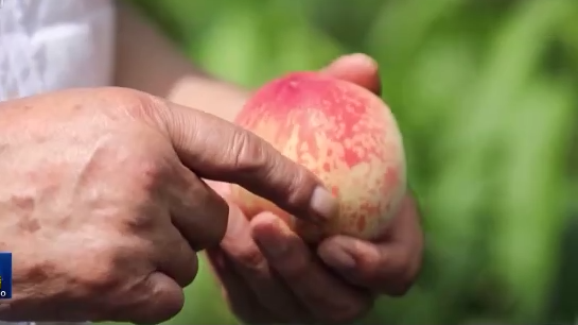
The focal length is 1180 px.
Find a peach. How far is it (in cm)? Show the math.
Position in the image: (331, 151)
Edge pixels: (269, 83), (392, 217)
Size in pixels = √((392 - 269)² + (217 - 83)²) = 182 px
Real size ≈ 7.6 cm
Distance from the camera = focal length · real size / size in pixels = 1180 · 7.6 / 182 = 49.3 cm
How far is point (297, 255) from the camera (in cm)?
50.6
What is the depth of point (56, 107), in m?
0.456
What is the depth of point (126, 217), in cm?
44.7
